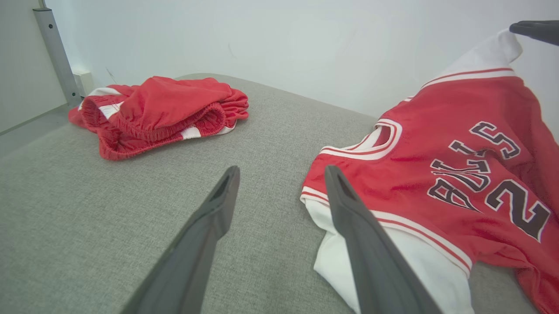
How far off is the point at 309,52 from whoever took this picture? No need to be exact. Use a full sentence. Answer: The camera sees the point at 309,52 at a depth of 57 centimetres.
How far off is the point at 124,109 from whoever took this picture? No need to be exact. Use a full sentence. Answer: The camera sees the point at 124,109 at a depth of 20 centimetres.
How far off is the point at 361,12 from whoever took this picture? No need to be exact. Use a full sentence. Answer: The camera sees the point at 361,12 at a depth of 50 centimetres.
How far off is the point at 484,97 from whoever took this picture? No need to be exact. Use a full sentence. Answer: The camera sees the point at 484,97 at a depth of 25 centimetres.
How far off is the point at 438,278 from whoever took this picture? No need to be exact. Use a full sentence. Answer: The camera sees the point at 438,278 at a depth of 16 centimetres.
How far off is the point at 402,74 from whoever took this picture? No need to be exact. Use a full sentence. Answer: The camera sees the point at 402,74 at a depth of 55 centimetres.
